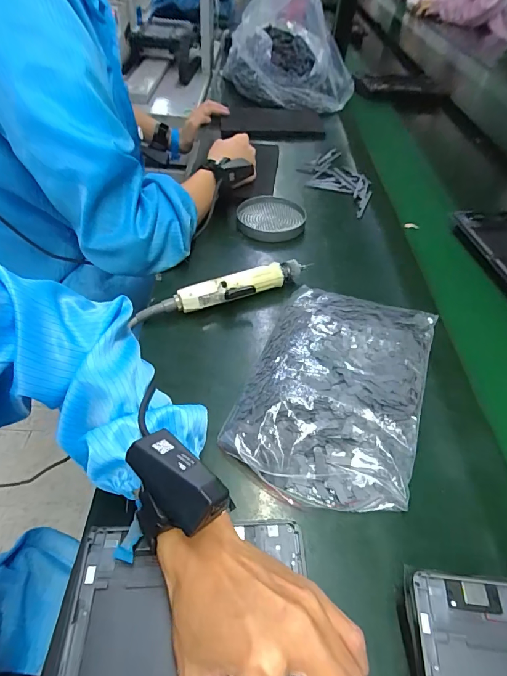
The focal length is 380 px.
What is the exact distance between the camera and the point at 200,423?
0.304 m

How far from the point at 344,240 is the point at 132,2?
1.298 meters

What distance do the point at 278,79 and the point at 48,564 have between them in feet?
3.708

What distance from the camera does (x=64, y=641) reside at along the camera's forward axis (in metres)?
0.238

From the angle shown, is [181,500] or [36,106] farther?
[36,106]

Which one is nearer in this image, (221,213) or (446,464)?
(446,464)

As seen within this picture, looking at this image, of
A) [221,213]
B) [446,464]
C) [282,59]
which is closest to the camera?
[446,464]

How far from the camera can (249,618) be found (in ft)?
0.652

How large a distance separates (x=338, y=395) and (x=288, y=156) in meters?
0.696

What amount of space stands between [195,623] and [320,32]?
4.212 ft

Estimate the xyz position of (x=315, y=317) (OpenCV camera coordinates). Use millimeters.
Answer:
(76, -22, 468)

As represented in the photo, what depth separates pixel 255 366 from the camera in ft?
1.421

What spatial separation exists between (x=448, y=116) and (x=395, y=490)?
3.751 feet

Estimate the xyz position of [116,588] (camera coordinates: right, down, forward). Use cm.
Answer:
(-10.0, 18.4, 26.2)

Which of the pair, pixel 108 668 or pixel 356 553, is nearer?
pixel 108 668

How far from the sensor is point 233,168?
2.069ft

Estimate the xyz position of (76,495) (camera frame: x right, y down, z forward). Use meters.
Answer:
(-0.504, 0.454, 1.047)

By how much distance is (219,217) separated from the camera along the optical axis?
2.314 ft

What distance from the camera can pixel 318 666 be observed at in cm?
18.9

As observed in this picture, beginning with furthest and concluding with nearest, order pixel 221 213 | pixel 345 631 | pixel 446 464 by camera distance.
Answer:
pixel 221 213 → pixel 446 464 → pixel 345 631

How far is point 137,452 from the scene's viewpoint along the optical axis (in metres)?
0.240

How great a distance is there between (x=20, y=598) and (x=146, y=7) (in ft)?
8.360

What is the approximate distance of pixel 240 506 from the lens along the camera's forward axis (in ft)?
1.067
